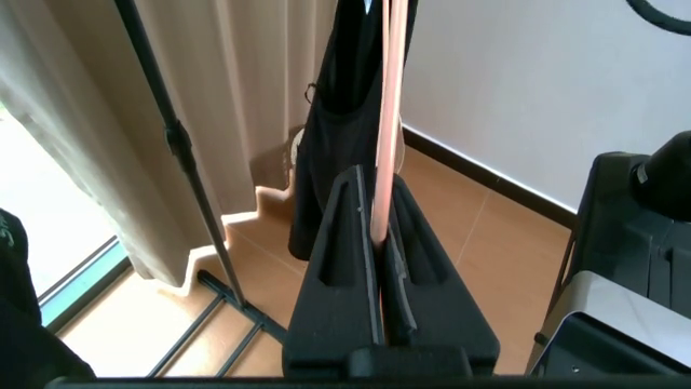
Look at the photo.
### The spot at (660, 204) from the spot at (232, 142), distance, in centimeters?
93.1 cm

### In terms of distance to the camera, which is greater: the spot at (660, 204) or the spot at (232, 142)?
the spot at (232, 142)

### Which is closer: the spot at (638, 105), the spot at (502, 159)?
the spot at (638, 105)

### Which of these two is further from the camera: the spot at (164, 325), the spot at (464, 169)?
the spot at (464, 169)

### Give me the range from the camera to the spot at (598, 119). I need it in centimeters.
122.6 cm

